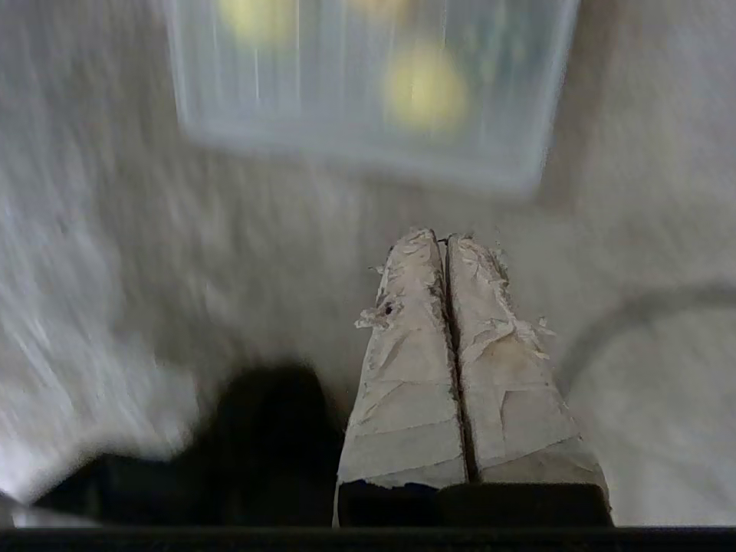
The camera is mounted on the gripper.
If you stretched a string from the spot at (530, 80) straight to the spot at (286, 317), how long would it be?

34.6 cm

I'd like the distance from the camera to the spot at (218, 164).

49.0 cm

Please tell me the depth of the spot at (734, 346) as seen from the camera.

36.7 cm

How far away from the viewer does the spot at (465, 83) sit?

31.6 cm

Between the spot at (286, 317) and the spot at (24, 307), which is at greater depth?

the spot at (24, 307)

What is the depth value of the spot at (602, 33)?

32.2 cm

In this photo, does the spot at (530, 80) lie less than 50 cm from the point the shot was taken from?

yep

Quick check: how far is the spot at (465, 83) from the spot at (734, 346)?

29.2 cm

